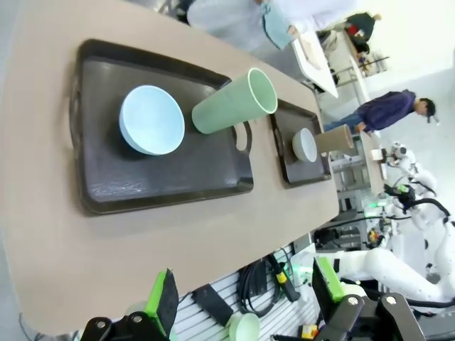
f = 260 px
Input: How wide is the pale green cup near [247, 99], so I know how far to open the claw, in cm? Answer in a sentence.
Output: The pale green cup near [247, 99] measures 7.6cm across.
